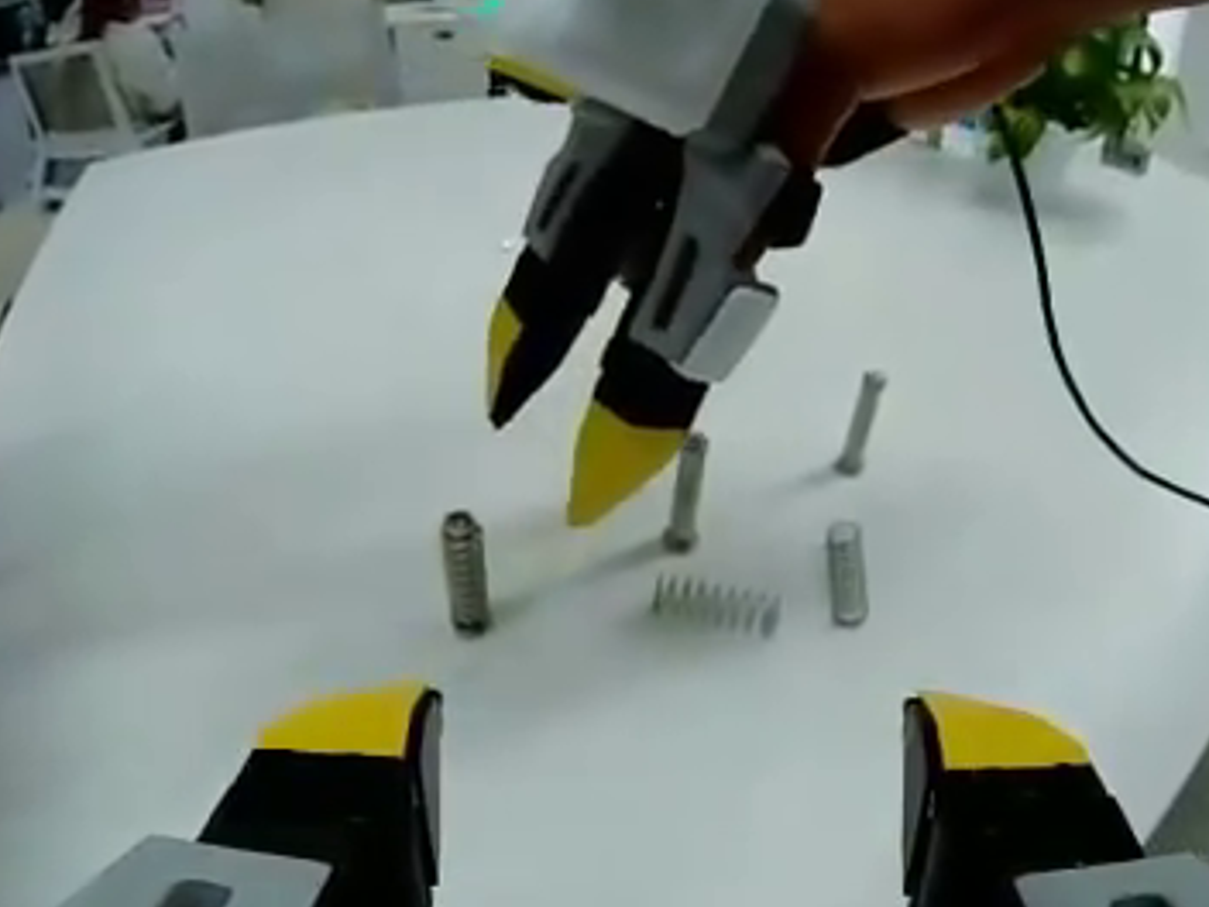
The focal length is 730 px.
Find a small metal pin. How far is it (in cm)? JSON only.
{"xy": [877, 379], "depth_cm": 35.1}
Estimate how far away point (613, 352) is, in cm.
21.4
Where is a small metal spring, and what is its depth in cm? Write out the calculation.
Position in the image: (698, 602)
Endpoints: (653, 593), (778, 617)
Size in pixels = √((778 - 653)² + (617 - 593)²) = 127 px
Actual size ≈ 5.3 cm
Depth = focal length · actual size / size in pixels = 730 · 5.3 / 127 = 30.5 cm
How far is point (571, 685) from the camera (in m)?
0.250
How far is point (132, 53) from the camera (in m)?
1.504
